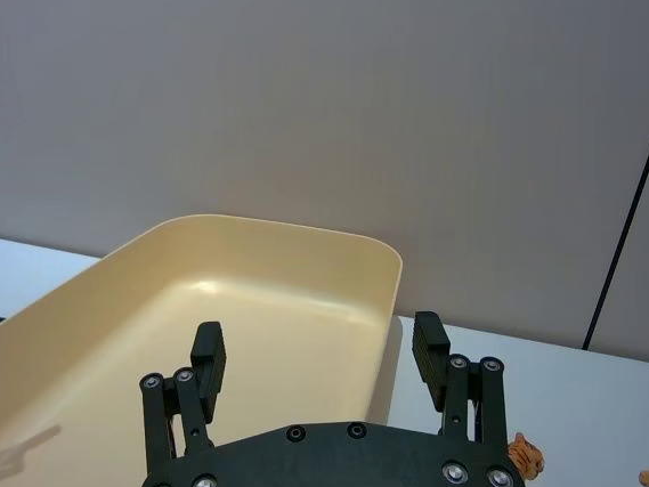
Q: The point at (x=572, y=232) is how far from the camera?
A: About 39.8 cm.
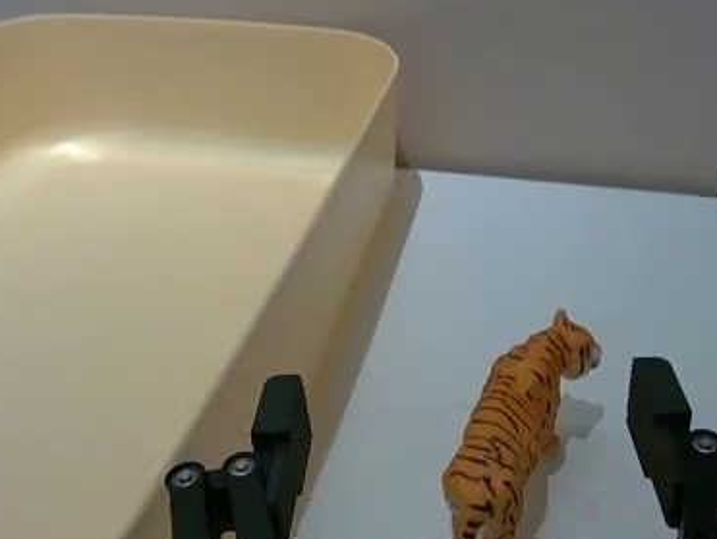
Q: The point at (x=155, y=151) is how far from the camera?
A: About 47.5 cm.
